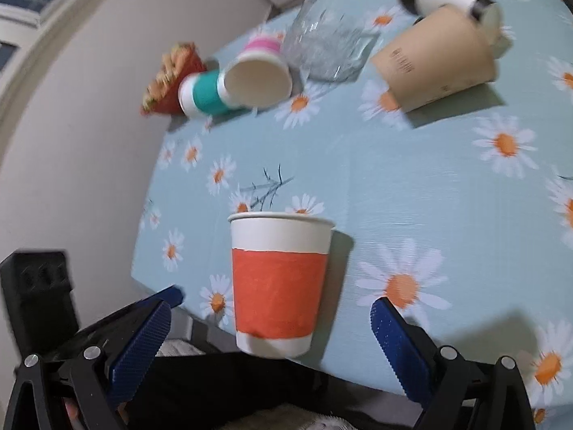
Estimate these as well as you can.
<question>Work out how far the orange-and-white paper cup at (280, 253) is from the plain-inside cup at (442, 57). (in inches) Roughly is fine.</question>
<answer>Straight line: 7 in.</answer>
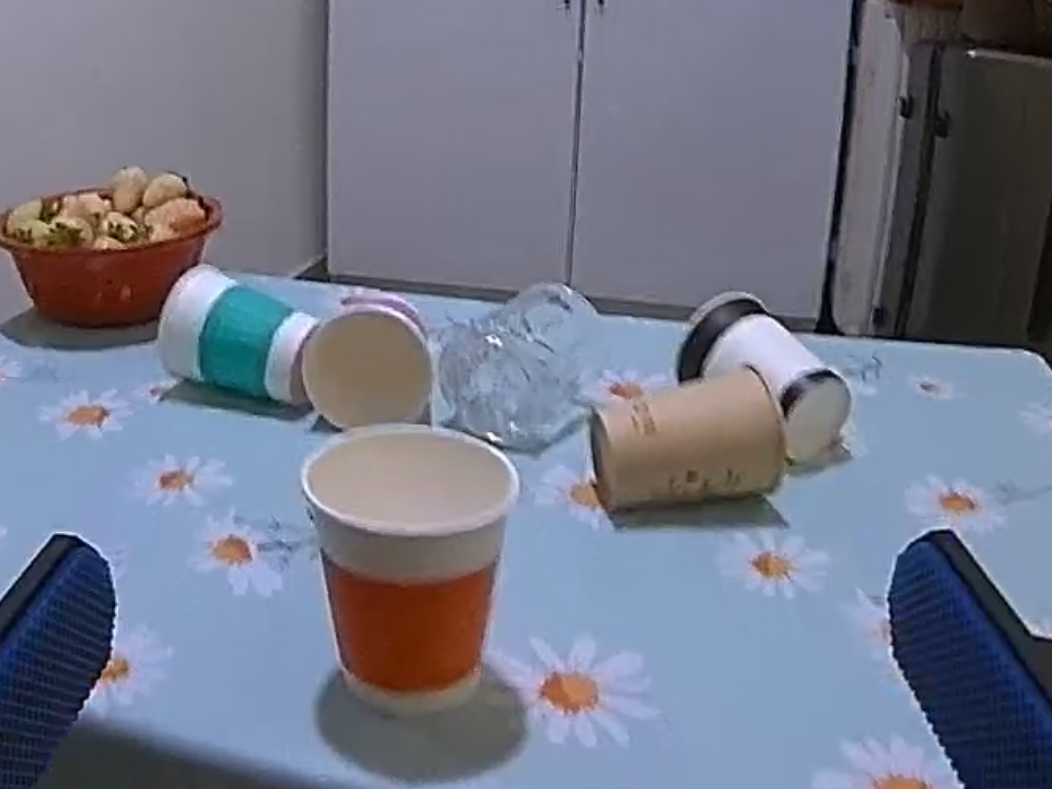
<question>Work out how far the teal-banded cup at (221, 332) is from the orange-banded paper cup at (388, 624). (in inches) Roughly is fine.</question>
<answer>Straight line: 12 in.</answer>
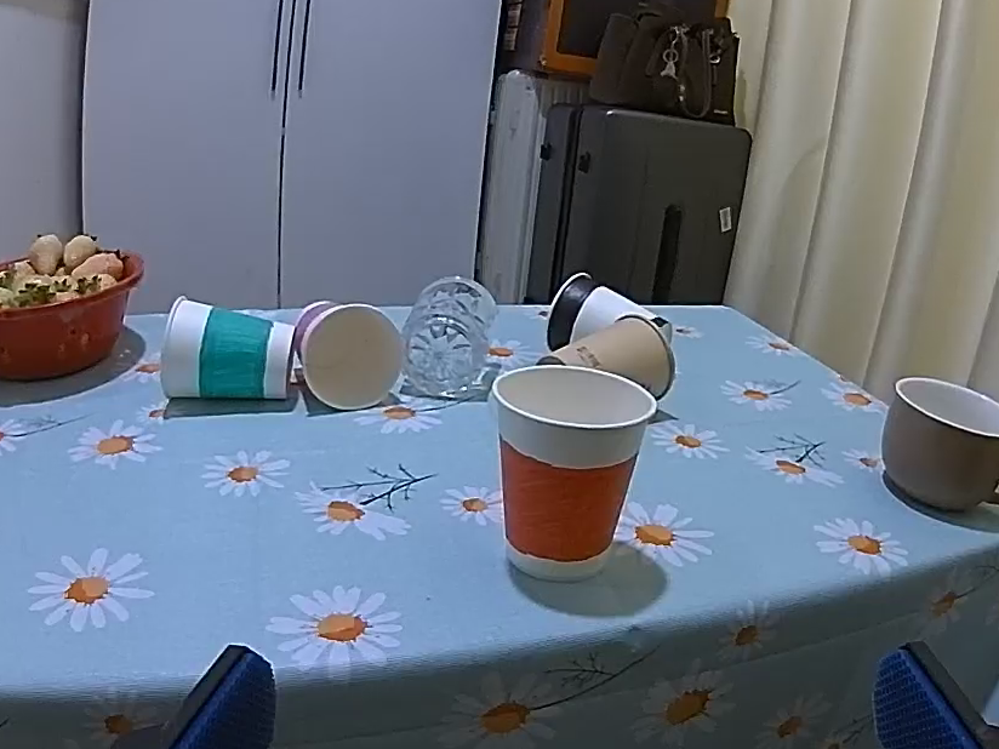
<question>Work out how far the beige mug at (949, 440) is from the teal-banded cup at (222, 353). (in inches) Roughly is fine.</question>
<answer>Straight line: 20 in.</answer>
